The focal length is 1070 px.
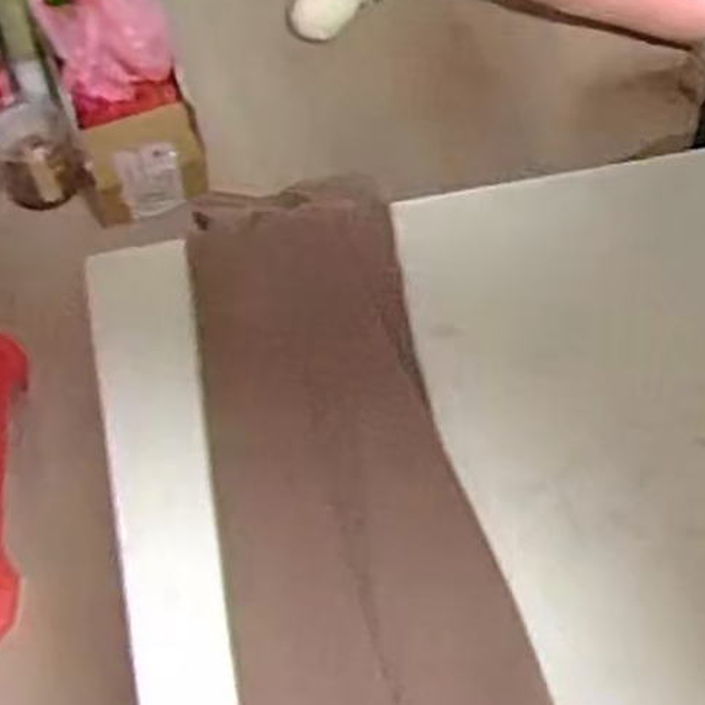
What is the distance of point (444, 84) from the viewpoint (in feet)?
4.349

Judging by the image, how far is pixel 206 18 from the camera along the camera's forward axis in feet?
4.185

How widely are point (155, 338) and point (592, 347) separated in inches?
9.27

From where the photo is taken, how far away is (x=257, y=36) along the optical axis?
1.278 meters

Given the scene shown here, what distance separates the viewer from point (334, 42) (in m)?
1.293

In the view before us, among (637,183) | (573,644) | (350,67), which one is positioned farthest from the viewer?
(350,67)

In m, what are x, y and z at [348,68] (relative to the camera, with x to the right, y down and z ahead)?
(-0.004, -0.348, 1.311)

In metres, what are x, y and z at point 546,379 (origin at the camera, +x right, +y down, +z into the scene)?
(0.105, 0.015, 0.577)

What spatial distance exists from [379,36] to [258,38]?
0.480 ft

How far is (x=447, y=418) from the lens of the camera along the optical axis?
574mm

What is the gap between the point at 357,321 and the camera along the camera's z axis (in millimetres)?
582

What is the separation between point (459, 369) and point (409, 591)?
12.3 cm

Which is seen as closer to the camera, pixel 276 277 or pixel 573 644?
pixel 573 644

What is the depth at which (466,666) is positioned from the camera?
1.683 ft

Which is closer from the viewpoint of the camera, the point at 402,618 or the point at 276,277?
the point at 402,618

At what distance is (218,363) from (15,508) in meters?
0.603

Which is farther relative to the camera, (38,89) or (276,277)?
(38,89)

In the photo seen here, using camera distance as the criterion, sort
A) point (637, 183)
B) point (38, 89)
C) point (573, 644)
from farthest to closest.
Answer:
1. point (38, 89)
2. point (637, 183)
3. point (573, 644)

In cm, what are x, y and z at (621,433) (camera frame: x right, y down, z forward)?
(14.2, 4.3, 56.5)

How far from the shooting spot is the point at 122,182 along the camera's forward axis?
1083mm

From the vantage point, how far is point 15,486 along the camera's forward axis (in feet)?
3.595

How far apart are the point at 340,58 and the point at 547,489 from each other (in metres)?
0.871

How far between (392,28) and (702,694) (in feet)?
3.206
